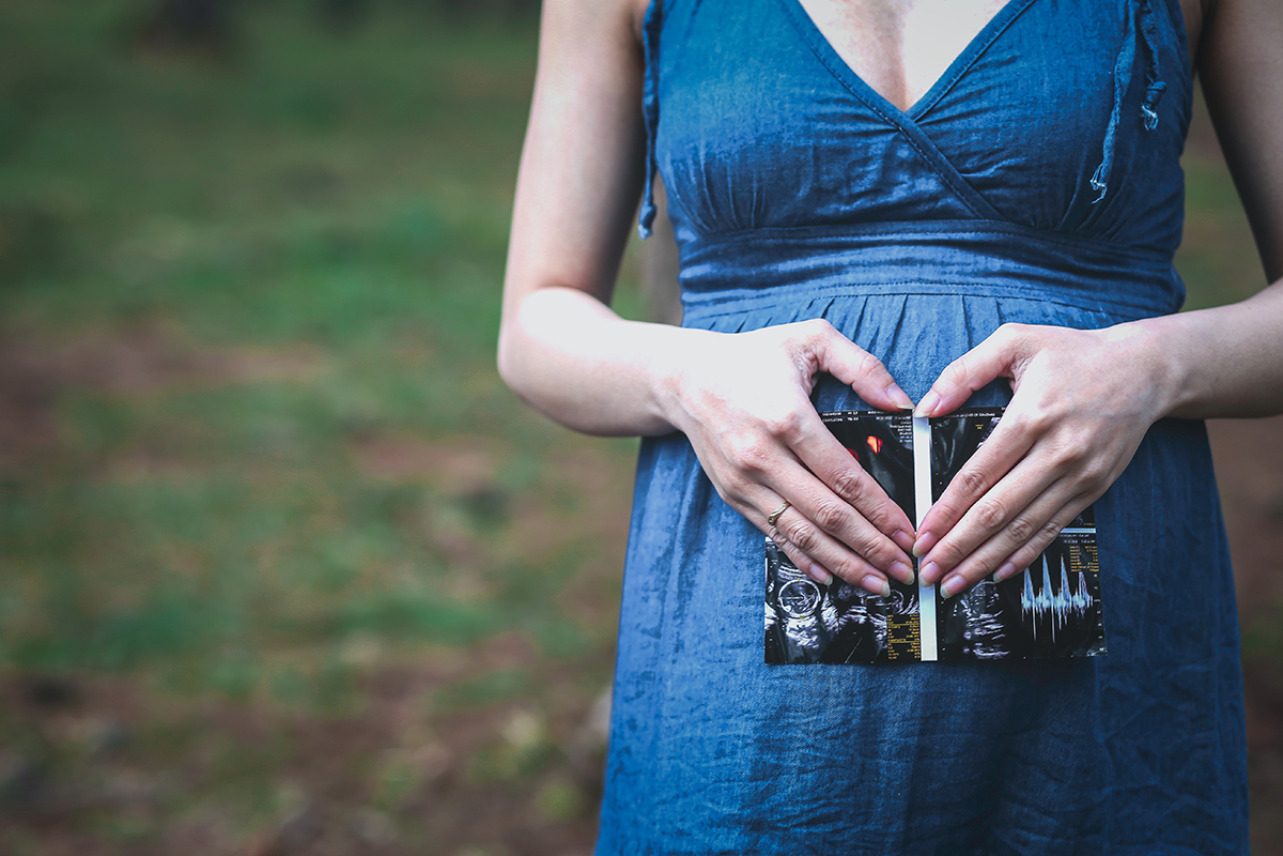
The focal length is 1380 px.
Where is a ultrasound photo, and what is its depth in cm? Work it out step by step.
Pixel: (957, 622)
Endpoints: (768, 558), (1098, 587)
Size in the image = √((1098 − 768)² + (587 − 558)²) = 331 px
Real size ≈ 18.5 cm
Depth = focal length × real size / size in the image = 1380 × 18.5 / 331 = 77.1 cm
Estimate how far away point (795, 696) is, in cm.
77.9
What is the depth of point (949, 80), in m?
0.799
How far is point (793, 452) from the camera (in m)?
0.765
